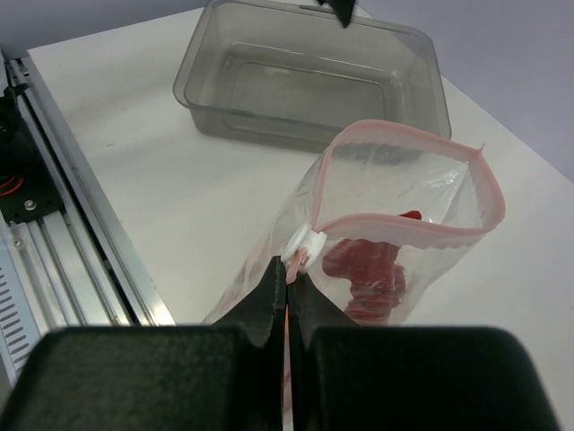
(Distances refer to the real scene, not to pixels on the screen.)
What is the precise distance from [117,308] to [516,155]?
720mm

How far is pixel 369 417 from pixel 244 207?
19.69 inches

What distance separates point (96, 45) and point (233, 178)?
0.405 meters

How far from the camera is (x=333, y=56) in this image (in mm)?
705

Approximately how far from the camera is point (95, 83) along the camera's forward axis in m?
0.612

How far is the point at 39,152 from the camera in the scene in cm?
51.6

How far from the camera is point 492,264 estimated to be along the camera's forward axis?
0.529 m

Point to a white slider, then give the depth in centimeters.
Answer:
[303,243], 12.4 centimeters

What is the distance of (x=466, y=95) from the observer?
2.406 feet

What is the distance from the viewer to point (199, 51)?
0.563 metres

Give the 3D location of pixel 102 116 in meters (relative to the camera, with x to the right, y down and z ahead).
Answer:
(-0.312, -0.171, 0.578)

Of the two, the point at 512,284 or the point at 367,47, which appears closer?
the point at 512,284

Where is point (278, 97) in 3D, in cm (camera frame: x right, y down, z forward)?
(-2.2, -22.6, 65.0)

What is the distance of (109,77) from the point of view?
2.047 feet

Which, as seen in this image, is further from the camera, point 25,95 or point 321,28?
point 321,28

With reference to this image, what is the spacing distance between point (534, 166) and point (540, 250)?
186 mm

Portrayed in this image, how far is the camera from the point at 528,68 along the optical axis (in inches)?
24.38

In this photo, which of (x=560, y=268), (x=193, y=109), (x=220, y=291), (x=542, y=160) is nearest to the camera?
(x=220, y=291)
